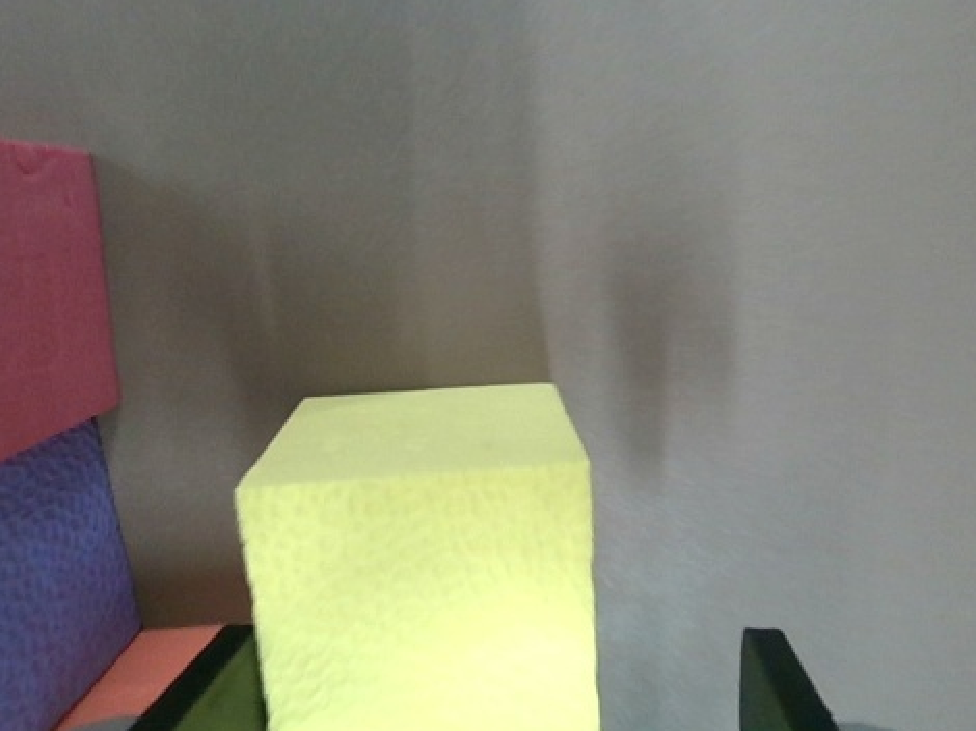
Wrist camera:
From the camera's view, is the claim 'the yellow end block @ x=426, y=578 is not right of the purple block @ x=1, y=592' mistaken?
yes

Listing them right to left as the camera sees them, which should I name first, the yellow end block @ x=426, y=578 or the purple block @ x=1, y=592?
the yellow end block

